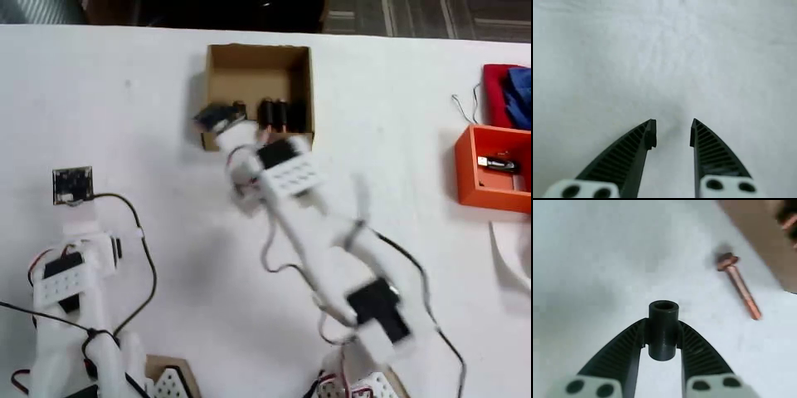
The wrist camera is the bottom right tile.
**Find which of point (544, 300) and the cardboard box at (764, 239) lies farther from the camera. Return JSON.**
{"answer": "point (544, 300)"}

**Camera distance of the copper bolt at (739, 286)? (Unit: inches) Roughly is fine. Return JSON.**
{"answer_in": 7}

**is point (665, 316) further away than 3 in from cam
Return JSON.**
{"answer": true}

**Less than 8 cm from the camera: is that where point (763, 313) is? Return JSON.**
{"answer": false}

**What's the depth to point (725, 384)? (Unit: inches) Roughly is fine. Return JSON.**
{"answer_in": 3}

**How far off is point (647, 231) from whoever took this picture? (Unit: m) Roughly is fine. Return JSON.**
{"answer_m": 0.16}

